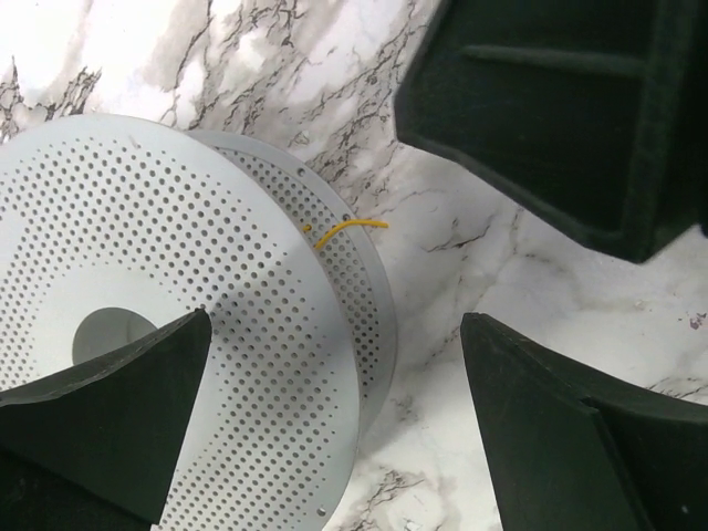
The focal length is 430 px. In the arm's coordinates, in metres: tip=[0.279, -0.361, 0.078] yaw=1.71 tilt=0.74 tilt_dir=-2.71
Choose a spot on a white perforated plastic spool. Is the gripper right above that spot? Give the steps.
White perforated plastic spool: pixel (128, 216)
Where the gripper would land: (338, 325)
Gap right in the picture: about -0.076 m
Gap up in the picture: about 0.038 m
Picture right, in the arm's axes = (cos(yaw), sin(yaw)) = (cos(1.71), sin(1.71)) = (-0.139, 0.990)
Picture up, in the arm's axes = (-sin(yaw), cos(yaw)) = (-0.990, -0.139)
Move = gap right * picture right + gap up * picture up = -0.076 * (-0.139, 0.990) + 0.038 * (-0.990, -0.139) = (-0.027, -0.081) m
Goal = tip + move = (0.279, -0.361) + (-0.027, -0.081) = (0.252, -0.442) m
Length of the move = sqrt((-0.027)^2 + (-0.081)^2) = 0.085 m
Lined up (within 0.02 m)? 0.085 >= 0.02, so no
